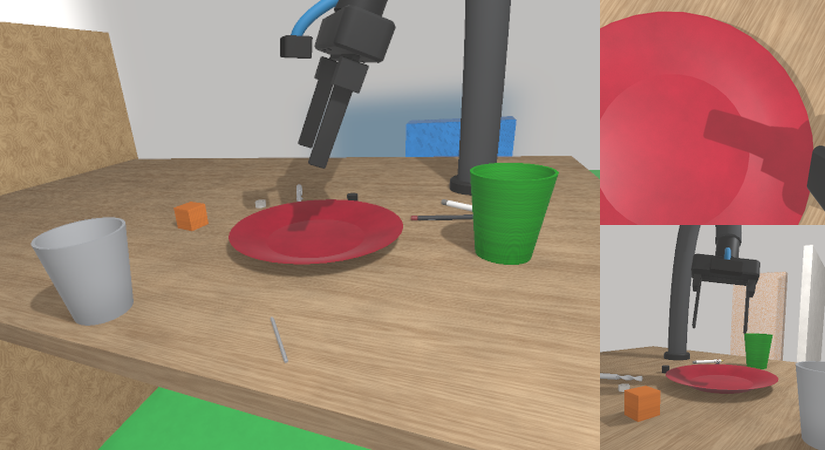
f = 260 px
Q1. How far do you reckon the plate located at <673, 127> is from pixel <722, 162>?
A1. Approximately 5.4 cm.

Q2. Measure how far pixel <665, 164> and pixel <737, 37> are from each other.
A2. Approximately 13.0 cm.

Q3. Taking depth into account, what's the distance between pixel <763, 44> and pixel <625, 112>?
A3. Approximately 14.6 cm.

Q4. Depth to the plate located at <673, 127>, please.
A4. Approximately 22.9 cm.

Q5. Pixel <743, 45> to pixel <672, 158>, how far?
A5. Approximately 11.8 cm.

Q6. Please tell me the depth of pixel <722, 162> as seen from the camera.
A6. Approximately 23.3 cm.

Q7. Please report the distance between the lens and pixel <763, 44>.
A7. Approximately 25.5 cm.

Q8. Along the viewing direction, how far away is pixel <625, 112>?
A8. Approximately 22.4 cm.

